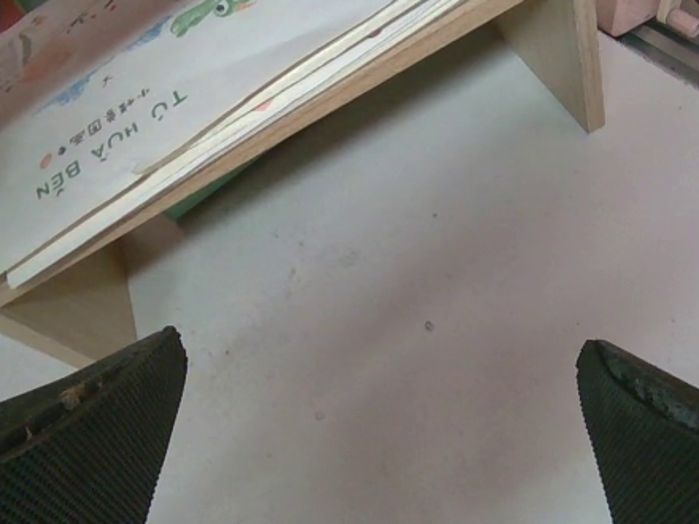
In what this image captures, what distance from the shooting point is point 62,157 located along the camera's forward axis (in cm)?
30.7

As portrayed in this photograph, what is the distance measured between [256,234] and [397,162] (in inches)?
4.16

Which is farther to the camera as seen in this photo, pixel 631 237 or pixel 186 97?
pixel 631 237

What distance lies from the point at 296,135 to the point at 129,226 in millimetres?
187

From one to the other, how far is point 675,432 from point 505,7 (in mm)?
230

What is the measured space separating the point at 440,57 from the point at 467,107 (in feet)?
0.175

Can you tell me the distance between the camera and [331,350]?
362 mm

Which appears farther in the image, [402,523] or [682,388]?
[402,523]

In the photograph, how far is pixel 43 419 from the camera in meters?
0.093

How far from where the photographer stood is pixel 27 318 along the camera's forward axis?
0.328 metres

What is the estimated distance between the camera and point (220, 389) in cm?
37.8

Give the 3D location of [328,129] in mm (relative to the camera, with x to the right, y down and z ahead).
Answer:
(-15, -94, 450)

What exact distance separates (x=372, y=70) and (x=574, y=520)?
0.219m

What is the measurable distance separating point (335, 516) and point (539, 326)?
0.142 meters

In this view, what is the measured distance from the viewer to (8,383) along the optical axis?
1.470ft

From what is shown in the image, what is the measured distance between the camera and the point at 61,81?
339 mm

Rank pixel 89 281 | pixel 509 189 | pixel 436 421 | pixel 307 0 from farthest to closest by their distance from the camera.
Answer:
pixel 89 281, pixel 509 189, pixel 436 421, pixel 307 0

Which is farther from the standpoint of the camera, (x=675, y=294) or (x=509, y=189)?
(x=509, y=189)

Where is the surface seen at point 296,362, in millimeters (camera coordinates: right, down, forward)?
(-30, 59, 367)

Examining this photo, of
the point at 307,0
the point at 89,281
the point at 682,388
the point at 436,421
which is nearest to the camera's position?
the point at 682,388

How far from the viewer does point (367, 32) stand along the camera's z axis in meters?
0.272

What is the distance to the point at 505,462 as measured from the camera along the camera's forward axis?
0.295m

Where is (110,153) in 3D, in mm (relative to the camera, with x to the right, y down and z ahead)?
(-108, -49, 294)
